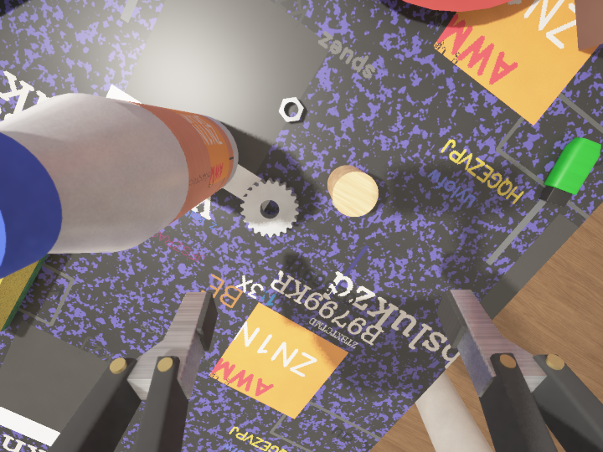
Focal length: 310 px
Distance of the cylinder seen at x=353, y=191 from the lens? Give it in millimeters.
Around 169 millimeters.
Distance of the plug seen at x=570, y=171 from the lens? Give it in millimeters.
Around 191 millimeters.
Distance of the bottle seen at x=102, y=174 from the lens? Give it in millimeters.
Around 76 millimeters.
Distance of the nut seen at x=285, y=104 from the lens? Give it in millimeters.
Around 184 millimeters.
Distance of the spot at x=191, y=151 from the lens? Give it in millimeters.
Around 116 millimeters.
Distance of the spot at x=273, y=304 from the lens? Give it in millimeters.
Around 229 millimeters.
